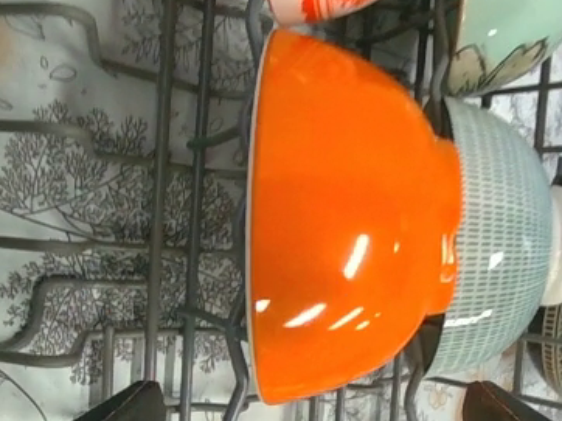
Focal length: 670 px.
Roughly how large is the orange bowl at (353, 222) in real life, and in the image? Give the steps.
True size ~ 9.4 cm
Edge pixels: (353, 56), (353, 379)
Size in pixels = 379 - 56 = 323 px
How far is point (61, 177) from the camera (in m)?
0.209
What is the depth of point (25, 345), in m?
0.207
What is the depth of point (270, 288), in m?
0.166
